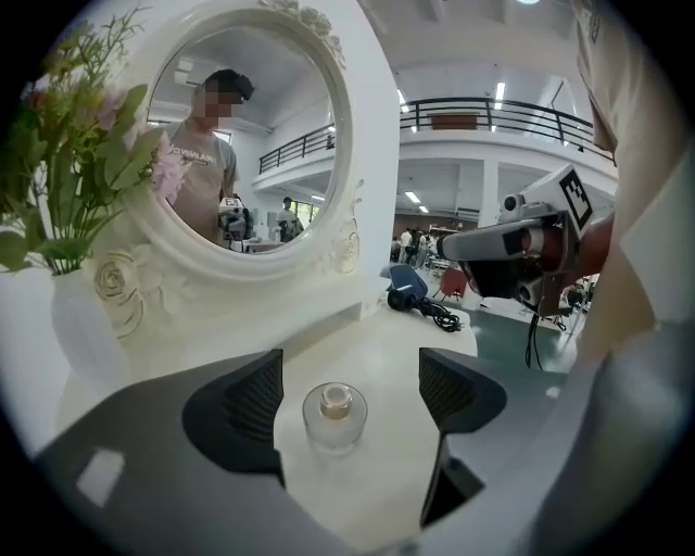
Between the jar at x=333, y=416 and pixel x=471, y=184, the greater distance from the camera belongs to pixel x=471, y=184.
Weighing pixel x=404, y=127 against pixel x=384, y=241 for camera distance, the nearer is pixel x=384, y=241.
Between pixel x=424, y=205 and pixel x=472, y=179, the lens is nearest to pixel x=472, y=179.
For pixel x=484, y=236 versus pixel x=225, y=262, the deeper object is pixel x=225, y=262.
